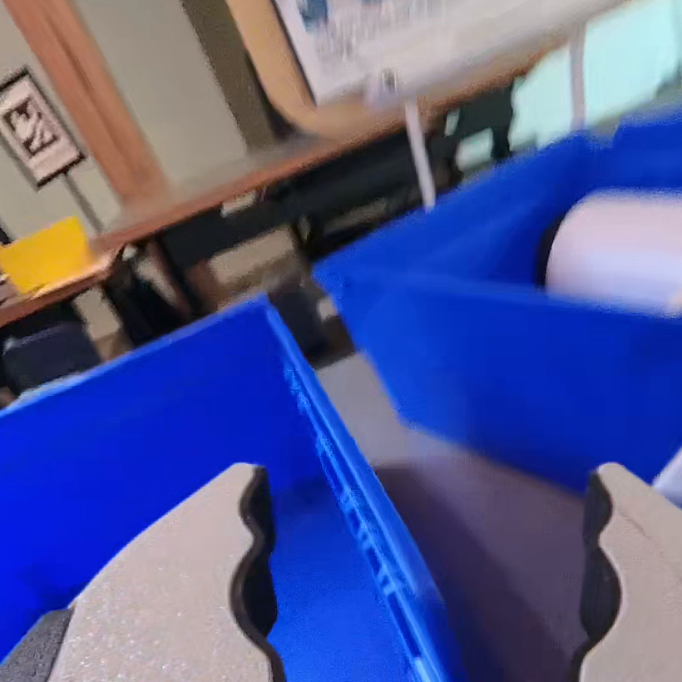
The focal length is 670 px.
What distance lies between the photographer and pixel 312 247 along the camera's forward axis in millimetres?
2258

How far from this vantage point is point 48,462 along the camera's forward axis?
37.0 cm

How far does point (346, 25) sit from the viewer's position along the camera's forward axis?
0.537 metres

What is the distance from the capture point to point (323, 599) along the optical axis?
11.16 inches

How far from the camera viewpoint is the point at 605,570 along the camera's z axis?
8.7cm

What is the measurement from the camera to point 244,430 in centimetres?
38.2

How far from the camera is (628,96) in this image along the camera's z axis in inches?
195.53

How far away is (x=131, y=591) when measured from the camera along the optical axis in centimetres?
9.1
